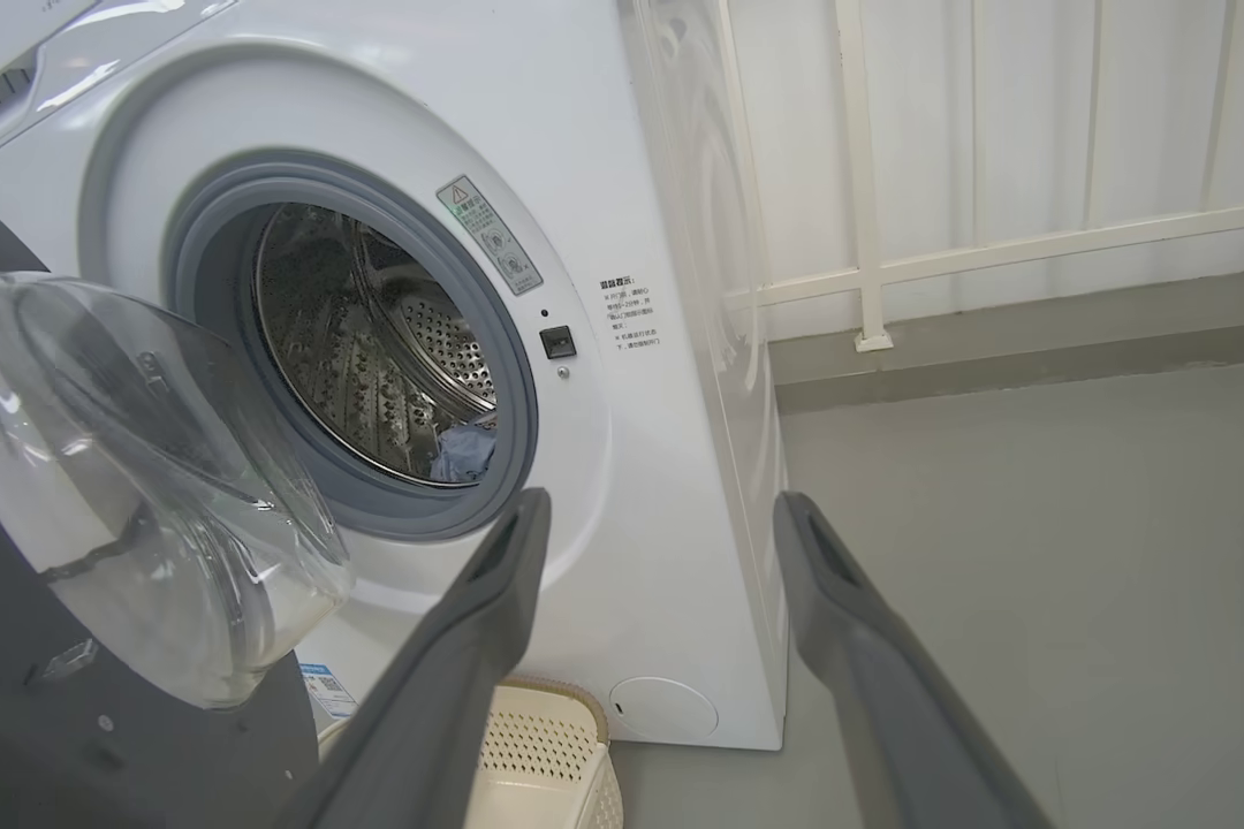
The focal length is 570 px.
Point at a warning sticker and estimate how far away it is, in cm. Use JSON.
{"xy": [463, 199], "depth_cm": 35.8}
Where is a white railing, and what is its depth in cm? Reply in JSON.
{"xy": [1041, 245], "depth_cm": 96.7}
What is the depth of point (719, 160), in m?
0.48
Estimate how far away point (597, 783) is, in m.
0.43
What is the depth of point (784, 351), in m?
1.21
